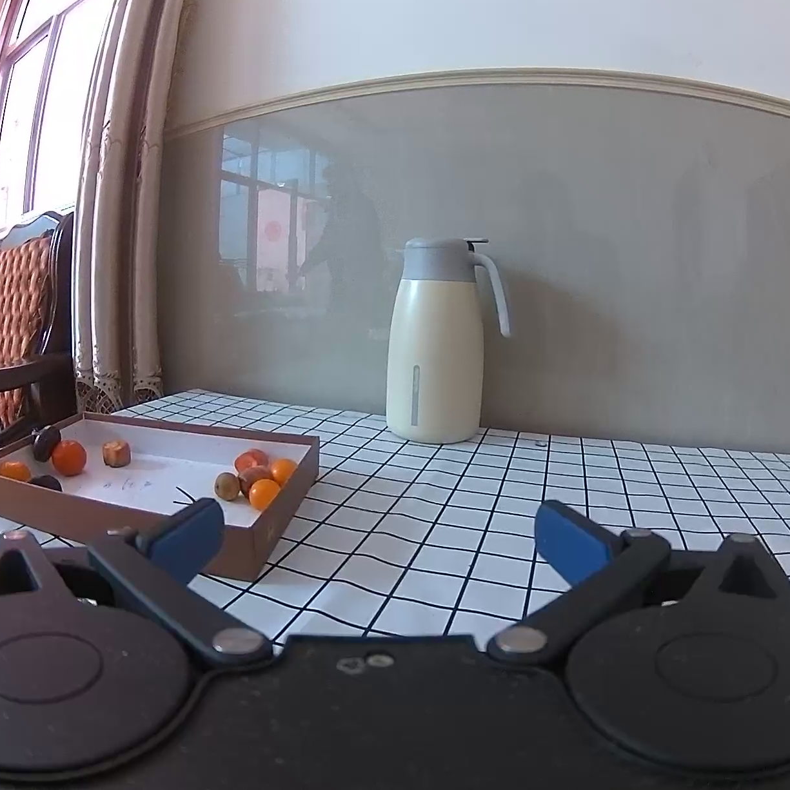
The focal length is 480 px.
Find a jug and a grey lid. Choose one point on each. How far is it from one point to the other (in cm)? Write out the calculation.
Jug: at (433, 375), depth ≈ 63.1 cm
Grey lid: at (448, 258), depth ≈ 61.4 cm
Difference across the image ≈ 15.4 cm
Depth difference = 63.1 − 61.4 = 1.7 cm
Total distance = √(difference across the image² + depth difference²) = √(15.4² + 1.7²) = 15.5 cm
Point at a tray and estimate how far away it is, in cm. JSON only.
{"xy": [175, 465], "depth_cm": 52.8}
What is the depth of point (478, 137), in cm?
67.6
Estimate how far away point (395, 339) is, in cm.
65.8
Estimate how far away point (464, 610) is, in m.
0.306
